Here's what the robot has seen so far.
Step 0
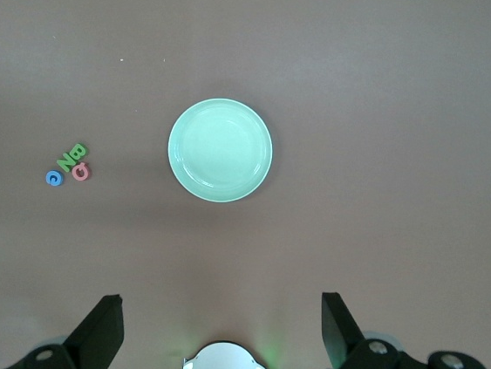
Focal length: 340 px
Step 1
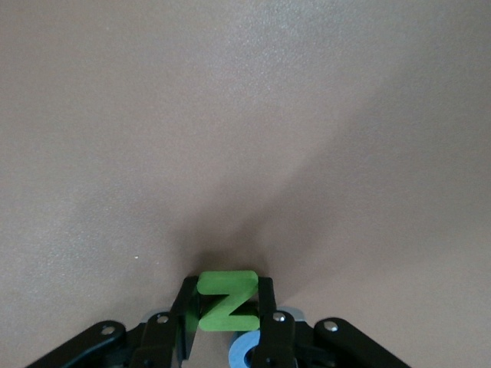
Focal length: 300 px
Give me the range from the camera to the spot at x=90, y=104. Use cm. 14.4 cm.
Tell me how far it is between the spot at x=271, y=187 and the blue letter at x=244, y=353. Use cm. 9.0 cm.
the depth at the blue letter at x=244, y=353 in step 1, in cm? 15.6 cm.
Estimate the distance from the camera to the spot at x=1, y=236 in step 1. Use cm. 15.1 cm.
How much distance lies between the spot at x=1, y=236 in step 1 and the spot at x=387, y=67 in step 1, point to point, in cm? 21.4 cm.
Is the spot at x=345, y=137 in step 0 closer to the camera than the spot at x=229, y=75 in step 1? Nope.
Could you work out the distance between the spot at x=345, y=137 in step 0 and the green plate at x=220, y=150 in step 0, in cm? 24.5 cm.
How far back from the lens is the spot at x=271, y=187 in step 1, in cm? 15.3 cm.
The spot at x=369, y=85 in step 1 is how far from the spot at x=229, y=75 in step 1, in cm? 7.0 cm.
